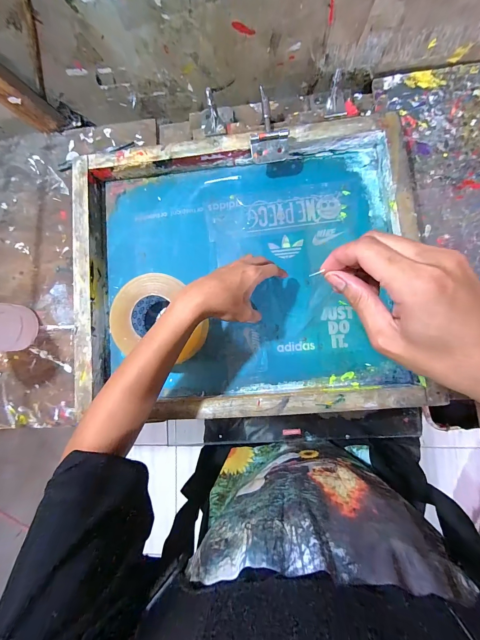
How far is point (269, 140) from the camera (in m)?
0.43
